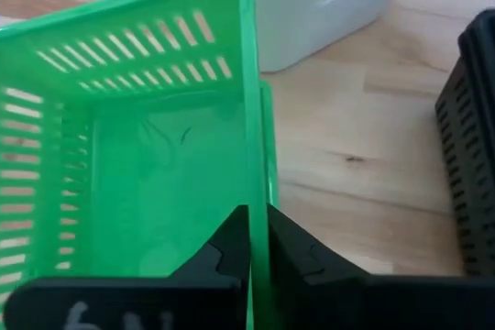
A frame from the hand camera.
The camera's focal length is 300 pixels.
In the photo, the black baskets located at [488, 137] are found to the right of the gripper.
For the fingertips to be even with the black baskets located at [488, 137], the arm must advance 4.4 cm.
In tool coordinates, the vertical delta from the gripper's pointing axis to the black baskets located at [488, 137] is 1.8 cm up.
